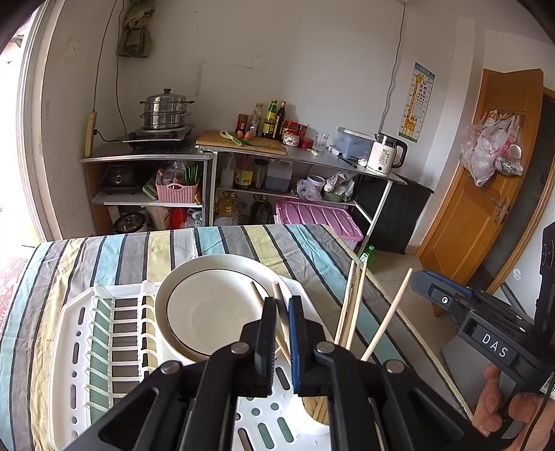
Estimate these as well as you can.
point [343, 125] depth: 1.44 m
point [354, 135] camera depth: 1.28 m
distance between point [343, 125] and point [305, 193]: 0.57 m
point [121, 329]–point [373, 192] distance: 1.58 m
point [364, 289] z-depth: 0.40 m
